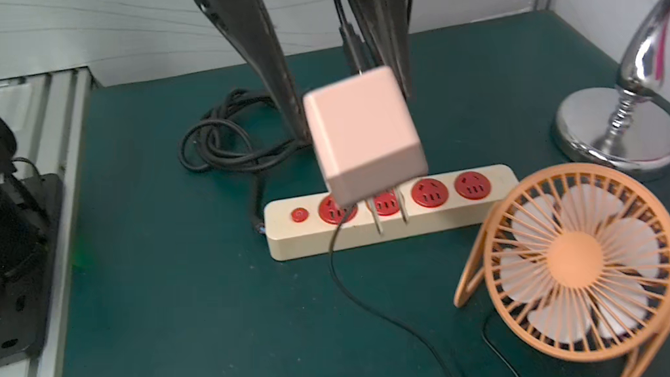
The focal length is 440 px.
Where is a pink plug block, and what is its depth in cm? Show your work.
Position in the image: (366, 138)
Edges: (343, 80), (383, 190)
Span in the image = √((383 - 343)² + (190 - 80)²) = 117 px
Physical span ≈ 4.0 cm
Depth = focal length × physical span / span in the image = 440 × 4.0 / 117 = 15.0 cm
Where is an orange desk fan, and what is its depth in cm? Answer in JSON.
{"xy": [575, 256], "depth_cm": 32.6}
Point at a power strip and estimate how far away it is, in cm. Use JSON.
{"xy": [444, 201], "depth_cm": 43.5}
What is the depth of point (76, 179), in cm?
47.0
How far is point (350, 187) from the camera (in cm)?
15.6
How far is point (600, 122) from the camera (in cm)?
56.0
